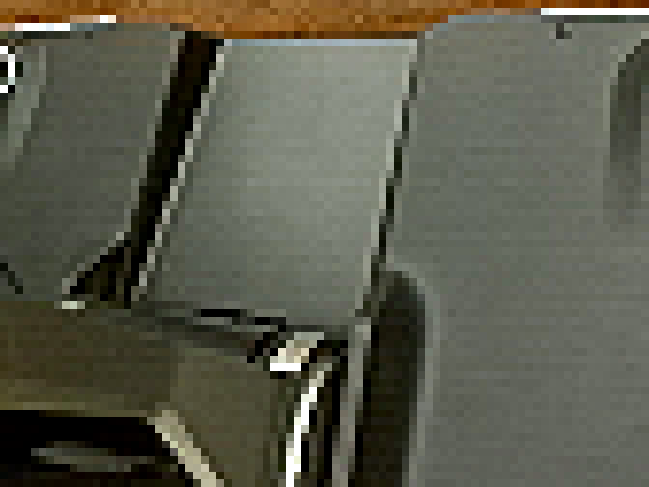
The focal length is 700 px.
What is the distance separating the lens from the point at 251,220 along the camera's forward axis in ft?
1.645

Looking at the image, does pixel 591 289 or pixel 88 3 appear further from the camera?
pixel 88 3

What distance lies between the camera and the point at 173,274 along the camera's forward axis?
0.502m

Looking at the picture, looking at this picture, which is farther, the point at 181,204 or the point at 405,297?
the point at 181,204

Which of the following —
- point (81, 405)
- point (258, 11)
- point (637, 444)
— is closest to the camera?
point (81, 405)

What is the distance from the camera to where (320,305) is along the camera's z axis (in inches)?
17.90

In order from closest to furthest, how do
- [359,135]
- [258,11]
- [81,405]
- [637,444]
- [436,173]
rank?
[81,405], [637,444], [436,173], [359,135], [258,11]

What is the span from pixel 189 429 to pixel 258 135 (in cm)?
27.8

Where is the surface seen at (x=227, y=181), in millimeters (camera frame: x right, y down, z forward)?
(-73, -46, 522)

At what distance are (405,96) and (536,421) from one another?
24.1cm

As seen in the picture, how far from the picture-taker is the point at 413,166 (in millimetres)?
449

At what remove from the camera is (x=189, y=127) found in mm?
544

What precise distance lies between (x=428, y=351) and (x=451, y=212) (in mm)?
87

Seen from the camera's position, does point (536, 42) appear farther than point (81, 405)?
Yes

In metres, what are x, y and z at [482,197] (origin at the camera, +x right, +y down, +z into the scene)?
(0.097, -0.029, 0.432)

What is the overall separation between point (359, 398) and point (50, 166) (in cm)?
31.2

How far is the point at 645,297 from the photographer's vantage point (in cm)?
39.6

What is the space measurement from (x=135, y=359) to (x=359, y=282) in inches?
7.97

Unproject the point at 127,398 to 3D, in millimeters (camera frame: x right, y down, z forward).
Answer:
(-80, 63, 281)

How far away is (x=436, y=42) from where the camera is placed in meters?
0.473

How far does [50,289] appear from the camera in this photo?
506 millimetres

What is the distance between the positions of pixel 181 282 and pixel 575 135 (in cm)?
28.0

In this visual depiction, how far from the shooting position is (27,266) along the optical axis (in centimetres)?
52.1
